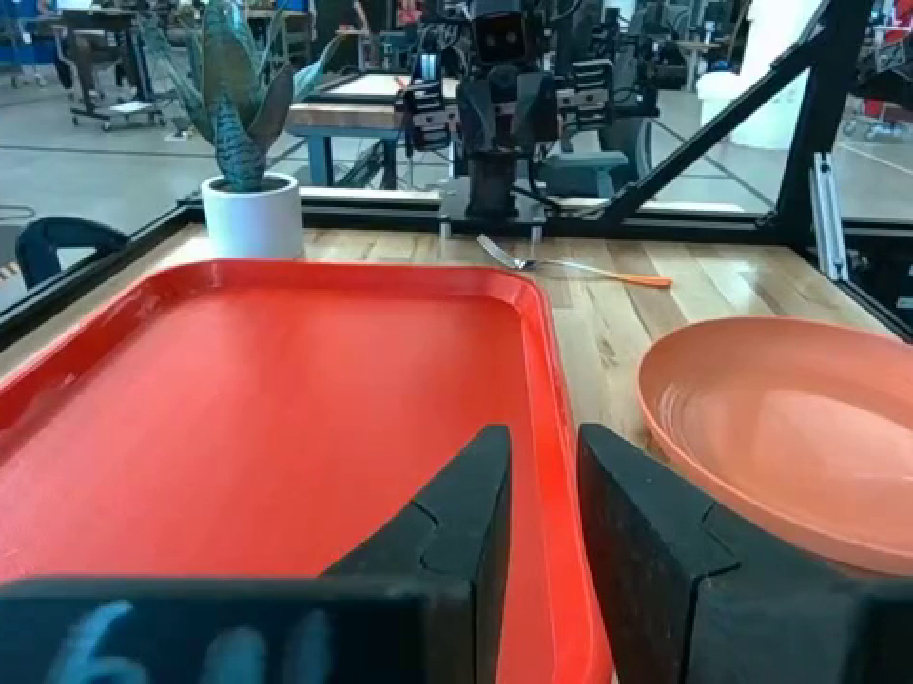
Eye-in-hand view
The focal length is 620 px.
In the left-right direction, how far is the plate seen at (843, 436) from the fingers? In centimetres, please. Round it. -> Roughly 22 cm right for the plate seen at (843, 436).
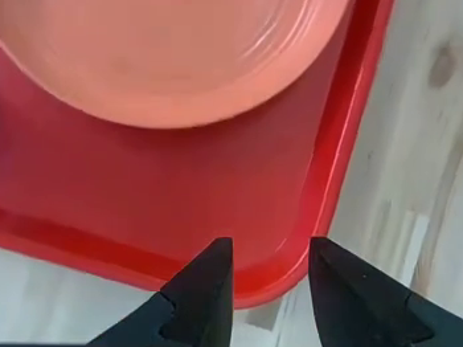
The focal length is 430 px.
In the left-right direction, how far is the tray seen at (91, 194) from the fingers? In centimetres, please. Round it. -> Roughly 11 cm left for the tray seen at (91, 194).
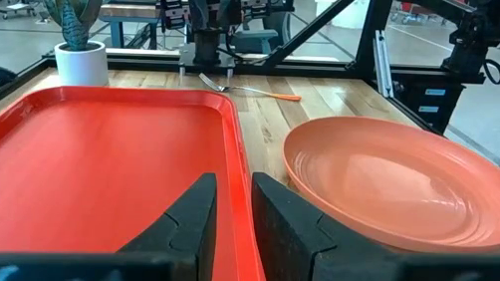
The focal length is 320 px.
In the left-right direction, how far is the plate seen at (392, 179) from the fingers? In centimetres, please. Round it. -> Roughly 22 cm right for the plate seen at (392, 179).
